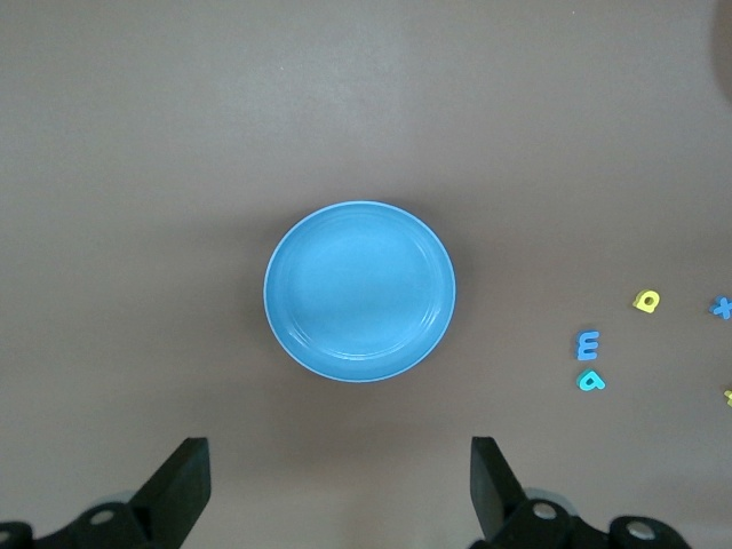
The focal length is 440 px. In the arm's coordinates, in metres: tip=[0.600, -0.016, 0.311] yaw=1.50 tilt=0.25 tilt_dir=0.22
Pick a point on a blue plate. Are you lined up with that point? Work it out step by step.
Blue plate: at (359, 280)
Where the gripper would land: (337, 244)
Gap right in the picture ≈ 0.023 m
Gap up in the picture ≈ -0.039 m
Picture right, in the arm's axes = (cos(yaw), sin(yaw)) = (cos(1.50), sin(1.50)) = (0.071, 0.997)
Picture up, in the arm's axes = (-sin(yaw), cos(yaw)) = (-0.997, 0.071)
Move = gap right × picture right + gap up × picture up = 0.023 × (0.071, 0.997) + (-0.039) × (-0.997, 0.071) = (0.041, 0.020) m
Target = tip + move = (0.600, -0.016) + (0.041, 0.020) = (0.641, 0.004) m
Distance to move = √(0.041² + 0.020²) = 0.046 m
Lined up (within 0.02 m)? 0.046 ≥ 0.02, so no
